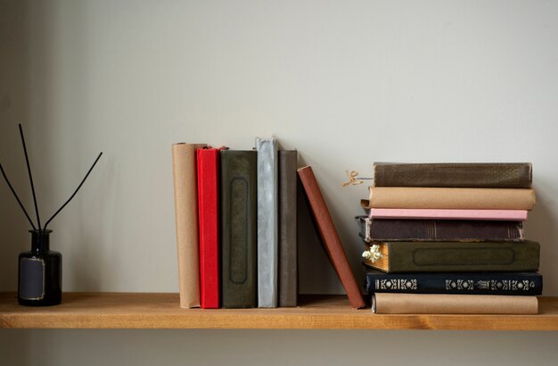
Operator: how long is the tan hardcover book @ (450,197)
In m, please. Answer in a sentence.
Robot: End to end, the tan hardcover book @ (450,197) spans about 0.2m.
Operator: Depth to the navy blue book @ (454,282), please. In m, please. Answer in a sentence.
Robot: Measured from the camera, the navy blue book @ (454,282) is 1.2m away.
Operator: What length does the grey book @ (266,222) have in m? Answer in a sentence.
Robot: The span of the grey book @ (266,222) along its longest direction is 0.2m.
